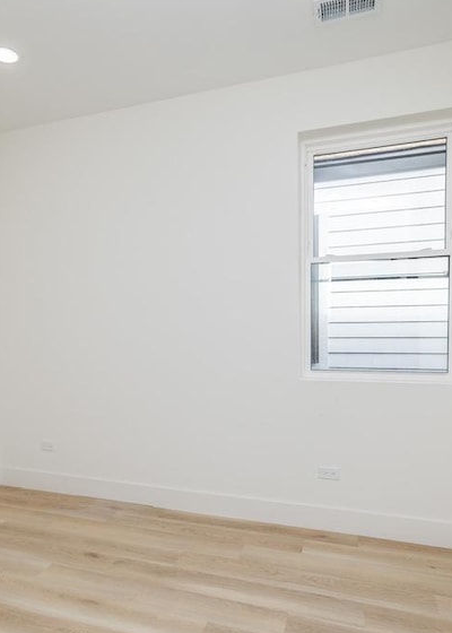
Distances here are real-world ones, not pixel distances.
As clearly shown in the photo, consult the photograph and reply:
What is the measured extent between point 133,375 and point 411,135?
2.40 meters

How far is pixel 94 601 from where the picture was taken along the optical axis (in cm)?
203

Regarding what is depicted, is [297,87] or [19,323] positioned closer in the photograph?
[297,87]

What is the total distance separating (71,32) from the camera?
2.28m

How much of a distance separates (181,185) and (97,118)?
881mm

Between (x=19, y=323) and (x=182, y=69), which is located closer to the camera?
(x=182, y=69)

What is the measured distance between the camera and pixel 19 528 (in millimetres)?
2723

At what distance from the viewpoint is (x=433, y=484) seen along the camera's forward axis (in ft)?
8.90

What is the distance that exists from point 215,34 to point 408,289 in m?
1.89

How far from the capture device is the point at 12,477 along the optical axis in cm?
345

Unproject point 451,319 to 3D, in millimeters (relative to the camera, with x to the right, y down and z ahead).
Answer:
(1335, 13, 2815)

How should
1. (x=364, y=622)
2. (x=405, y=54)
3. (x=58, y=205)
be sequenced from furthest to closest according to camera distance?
(x=58, y=205)
(x=405, y=54)
(x=364, y=622)

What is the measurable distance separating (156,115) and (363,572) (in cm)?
309

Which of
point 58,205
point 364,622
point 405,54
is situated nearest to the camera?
point 364,622

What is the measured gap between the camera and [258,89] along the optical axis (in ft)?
9.52

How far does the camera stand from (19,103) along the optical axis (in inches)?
118

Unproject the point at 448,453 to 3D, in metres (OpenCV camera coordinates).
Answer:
(1.25, 0.78, 2.69)

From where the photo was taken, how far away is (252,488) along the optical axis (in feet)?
9.74

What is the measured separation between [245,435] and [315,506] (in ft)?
1.97

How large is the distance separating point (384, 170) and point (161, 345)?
1876mm

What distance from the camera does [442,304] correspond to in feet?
9.35

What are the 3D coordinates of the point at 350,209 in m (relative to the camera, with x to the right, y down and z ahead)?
(0.80, -0.71, 2.99)

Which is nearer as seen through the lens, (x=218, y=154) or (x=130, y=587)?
(x=130, y=587)
